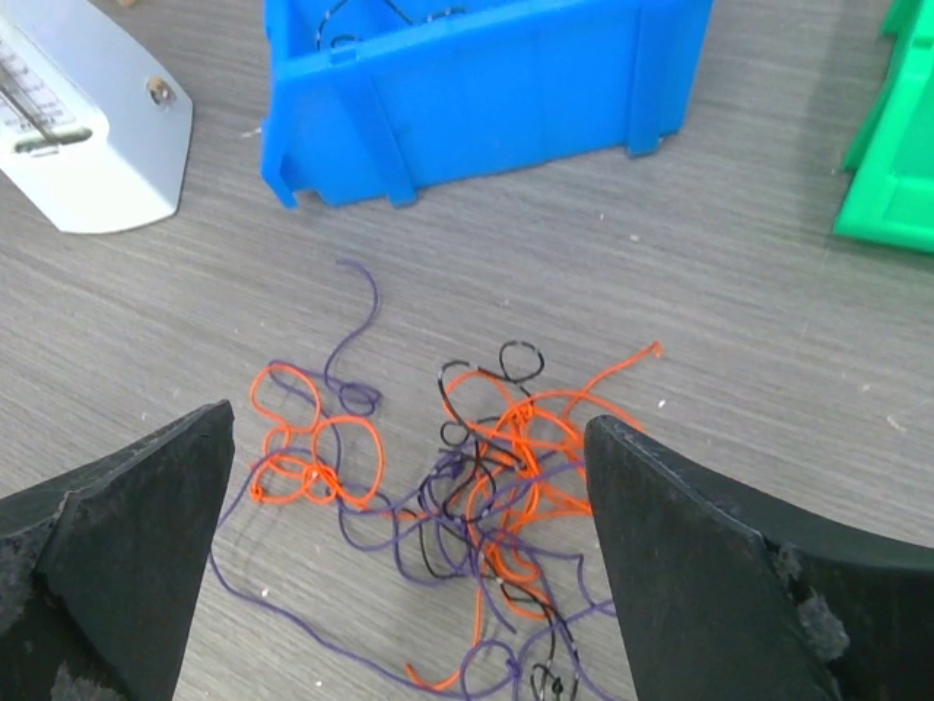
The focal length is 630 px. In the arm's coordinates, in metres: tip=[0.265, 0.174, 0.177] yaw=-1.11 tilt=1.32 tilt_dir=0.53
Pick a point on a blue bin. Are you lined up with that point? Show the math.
Blue bin: at (438, 91)
Where the gripper would land, going straight down: (496, 532)
Error right in the picture ≈ -0.007 m
Error up in the picture ≈ 0.189 m
Picture right, in the arm's axes = (cos(yaw), sin(yaw)) = (cos(-1.11), sin(-1.11)) = (0.445, -0.896)
Picture up, in the arm's axes = (-sin(yaw), cos(yaw)) = (0.896, 0.445)
Move = error right × picture right + error up × picture up = -0.007 × (0.445, -0.896) + 0.189 × (0.896, 0.445) = (0.166, 0.090) m
Target = tip + move = (0.265, 0.174) + (0.166, 0.090) = (0.431, 0.264) m
Length of the move = √(0.166² + 0.090²) = 0.189 m
Lined up (within 0.02 m)? 0.189 ≥ 0.02, so no
